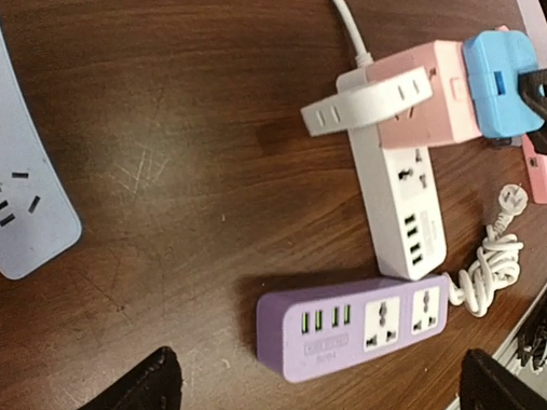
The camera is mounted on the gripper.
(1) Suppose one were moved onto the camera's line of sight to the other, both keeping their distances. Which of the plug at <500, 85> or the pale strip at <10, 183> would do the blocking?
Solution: the pale strip
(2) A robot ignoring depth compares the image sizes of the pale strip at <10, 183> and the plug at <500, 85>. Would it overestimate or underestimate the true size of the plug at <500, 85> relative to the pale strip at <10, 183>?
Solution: underestimate
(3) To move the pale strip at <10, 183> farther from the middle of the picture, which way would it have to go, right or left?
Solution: left
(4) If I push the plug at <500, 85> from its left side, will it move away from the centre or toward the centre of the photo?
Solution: away from the centre
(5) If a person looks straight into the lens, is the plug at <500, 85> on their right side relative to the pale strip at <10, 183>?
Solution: no
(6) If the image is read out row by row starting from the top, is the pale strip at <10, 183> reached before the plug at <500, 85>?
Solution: no
